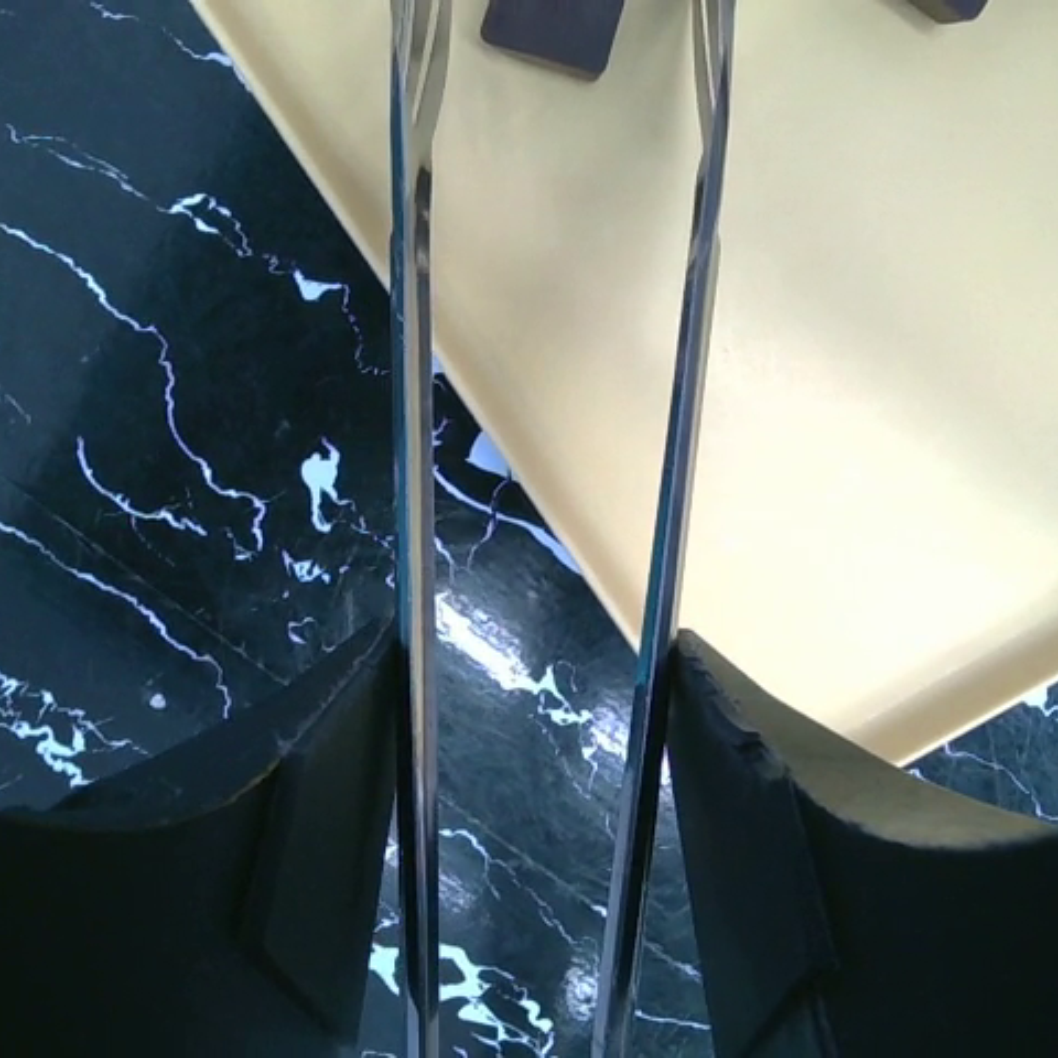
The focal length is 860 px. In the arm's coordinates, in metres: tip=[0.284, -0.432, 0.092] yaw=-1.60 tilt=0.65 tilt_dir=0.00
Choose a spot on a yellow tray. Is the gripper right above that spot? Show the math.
Yellow tray: pixel (973, 472)
Where the gripper would land: (547, 548)
Error right in the image ≈ 0.105 m
Error up in the image ≈ 0.022 m
Image right, in the arm's axes = (cos(yaw), sin(yaw)) = (cos(-1.60), sin(-1.60)) = (-0.029, -1.000)
Image up, in the arm's axes = (-sin(yaw), cos(yaw)) = (1.000, -0.029)
Move = error right · image right + error up · image up = 0.105 · (-0.029, -1.000) + 0.022 · (1.000, -0.029) = (0.019, -0.106) m
Goal = tip + move = (0.284, -0.432) + (0.019, -0.106) = (0.303, -0.538) m
Length of the move = √(0.019² + (-0.106)²) = 0.108 m
Lined up (within 0.02 m)? 0.108 ≥ 0.02, so no
